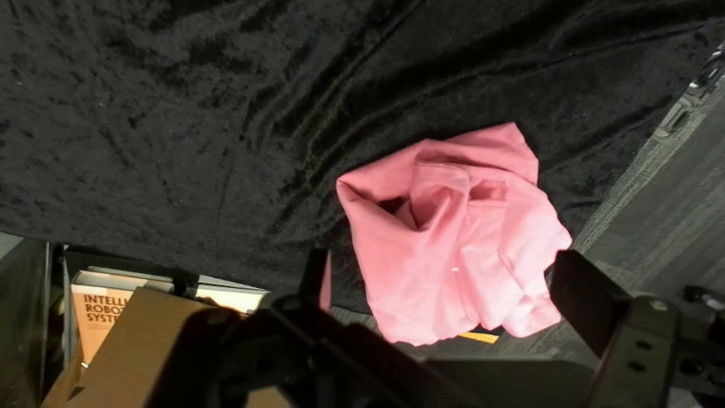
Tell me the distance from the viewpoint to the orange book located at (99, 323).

34.5 inches

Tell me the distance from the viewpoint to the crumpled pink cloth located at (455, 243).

12.4 inches

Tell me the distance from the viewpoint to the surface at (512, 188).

12.5 inches

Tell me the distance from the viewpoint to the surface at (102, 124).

12.0 inches

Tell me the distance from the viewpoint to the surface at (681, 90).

12.0 inches

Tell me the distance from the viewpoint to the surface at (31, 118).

11.9 inches

